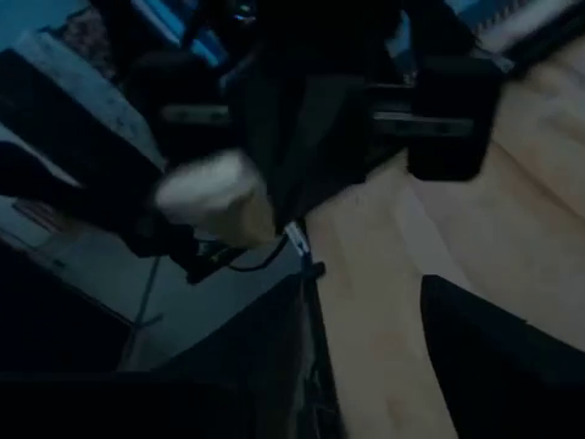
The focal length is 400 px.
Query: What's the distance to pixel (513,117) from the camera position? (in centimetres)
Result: 57.0 cm.
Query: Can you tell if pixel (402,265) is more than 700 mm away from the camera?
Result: No.
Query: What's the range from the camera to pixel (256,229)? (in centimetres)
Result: 14.7 cm.
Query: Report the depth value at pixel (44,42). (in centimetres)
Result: 365.8 cm.
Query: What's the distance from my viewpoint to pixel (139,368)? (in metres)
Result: 2.364 m.
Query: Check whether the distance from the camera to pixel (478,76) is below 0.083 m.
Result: No.
